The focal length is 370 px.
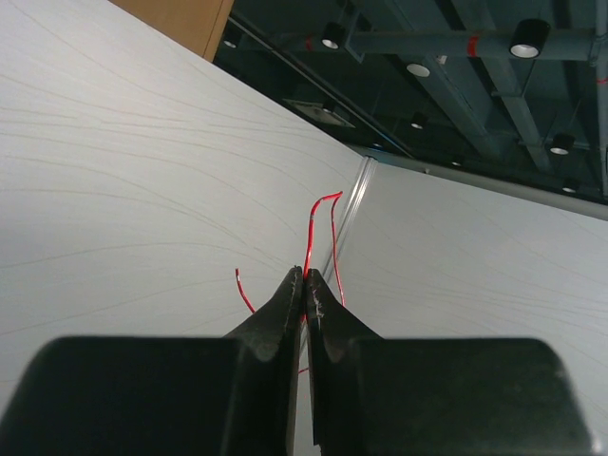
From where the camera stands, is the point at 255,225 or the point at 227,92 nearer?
the point at 227,92

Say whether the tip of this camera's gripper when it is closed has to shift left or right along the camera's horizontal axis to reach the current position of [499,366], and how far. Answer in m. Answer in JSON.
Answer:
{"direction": "right", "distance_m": 0.024}

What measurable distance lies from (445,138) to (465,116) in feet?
1.676

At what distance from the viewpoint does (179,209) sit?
2.343ft

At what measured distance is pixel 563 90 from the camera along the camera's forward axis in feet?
10.032

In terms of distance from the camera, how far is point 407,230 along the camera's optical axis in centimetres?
97.2

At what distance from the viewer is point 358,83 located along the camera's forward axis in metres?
3.993

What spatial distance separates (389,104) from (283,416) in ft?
14.739

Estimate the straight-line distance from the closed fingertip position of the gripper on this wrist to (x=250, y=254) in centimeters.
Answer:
73.3

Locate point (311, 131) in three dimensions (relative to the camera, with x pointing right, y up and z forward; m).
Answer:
(0.014, 0.236, 0.898)

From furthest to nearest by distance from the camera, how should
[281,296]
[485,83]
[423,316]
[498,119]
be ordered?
[498,119]
[485,83]
[423,316]
[281,296]

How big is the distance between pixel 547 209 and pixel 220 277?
28.26 inches

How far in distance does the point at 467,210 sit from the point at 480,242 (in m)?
0.083

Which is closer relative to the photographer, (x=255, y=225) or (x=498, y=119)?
(x=255, y=225)

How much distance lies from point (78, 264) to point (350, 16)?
303.0 cm

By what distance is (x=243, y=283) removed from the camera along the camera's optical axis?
879 millimetres

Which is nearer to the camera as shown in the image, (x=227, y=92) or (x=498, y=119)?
(x=227, y=92)

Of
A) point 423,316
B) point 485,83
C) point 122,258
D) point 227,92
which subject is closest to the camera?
point 122,258

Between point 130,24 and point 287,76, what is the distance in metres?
3.537

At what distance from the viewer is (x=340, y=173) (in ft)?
3.356

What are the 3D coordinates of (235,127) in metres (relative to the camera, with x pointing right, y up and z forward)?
(-0.142, 0.205, 0.751)

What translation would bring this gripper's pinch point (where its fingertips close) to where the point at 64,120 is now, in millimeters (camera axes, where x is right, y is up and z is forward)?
(-347, 178, 388)

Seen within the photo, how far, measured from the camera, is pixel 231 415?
0.101 ft

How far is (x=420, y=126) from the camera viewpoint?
13.272 feet

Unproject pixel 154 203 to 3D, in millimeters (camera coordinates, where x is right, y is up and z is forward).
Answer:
(-275, 47, 676)

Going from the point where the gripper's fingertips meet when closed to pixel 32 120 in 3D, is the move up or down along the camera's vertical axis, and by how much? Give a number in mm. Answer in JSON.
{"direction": "up", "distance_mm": 170}

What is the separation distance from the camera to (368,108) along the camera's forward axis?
14.457 feet
